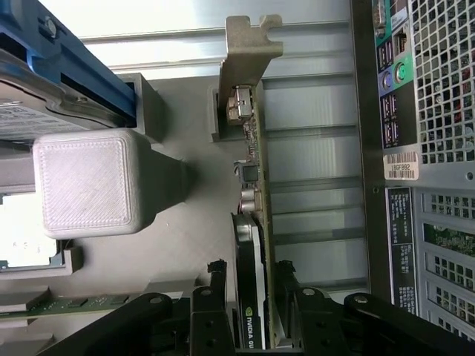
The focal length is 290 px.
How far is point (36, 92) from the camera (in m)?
0.10
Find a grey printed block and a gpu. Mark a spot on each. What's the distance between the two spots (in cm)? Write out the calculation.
Grey printed block: at (90, 182), depth ≈ 7.5 cm
Gpu: at (256, 223), depth ≈ 14.6 cm
Offset across the image ≈ 5.2 cm
Depth offset = 14.6 - 7.5 = 7.1 cm
Total distance = √(offset across the image² + depth offset²) = √(5.2² + 7.1²) = 8.8 cm
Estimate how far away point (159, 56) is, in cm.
22.1
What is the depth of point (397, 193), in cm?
20.7
